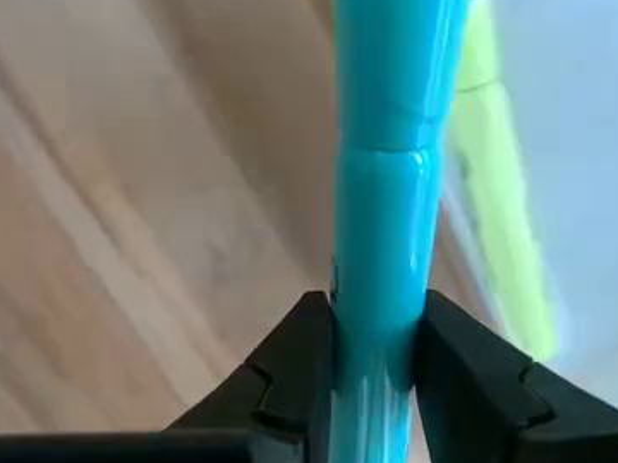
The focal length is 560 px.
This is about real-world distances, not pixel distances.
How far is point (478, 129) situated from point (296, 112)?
59mm

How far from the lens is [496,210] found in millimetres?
187

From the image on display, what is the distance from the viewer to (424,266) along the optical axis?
0.086 m

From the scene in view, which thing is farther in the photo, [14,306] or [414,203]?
[14,306]

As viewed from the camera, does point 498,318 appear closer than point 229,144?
No

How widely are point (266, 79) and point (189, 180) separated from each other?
39 millimetres

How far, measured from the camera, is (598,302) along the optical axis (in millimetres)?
200

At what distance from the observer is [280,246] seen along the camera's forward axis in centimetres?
18.4

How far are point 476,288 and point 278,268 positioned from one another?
2.71 inches

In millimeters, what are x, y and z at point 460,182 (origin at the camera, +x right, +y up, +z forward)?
(50, 16, 182)

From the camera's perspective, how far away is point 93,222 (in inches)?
6.84

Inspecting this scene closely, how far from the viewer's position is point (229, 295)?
0.613 feet

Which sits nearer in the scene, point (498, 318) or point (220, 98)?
point (220, 98)

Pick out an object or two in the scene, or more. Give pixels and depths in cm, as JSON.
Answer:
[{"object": "yellow marker", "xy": [503, 203], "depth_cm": 18.6}, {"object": "teal marker", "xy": [390, 168], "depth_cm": 7.8}]

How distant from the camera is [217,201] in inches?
6.95

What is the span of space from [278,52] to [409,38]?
0.101 metres

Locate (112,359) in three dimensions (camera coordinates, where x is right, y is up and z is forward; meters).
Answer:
(-0.066, -0.043, 0.189)

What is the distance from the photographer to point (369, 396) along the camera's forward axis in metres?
0.090
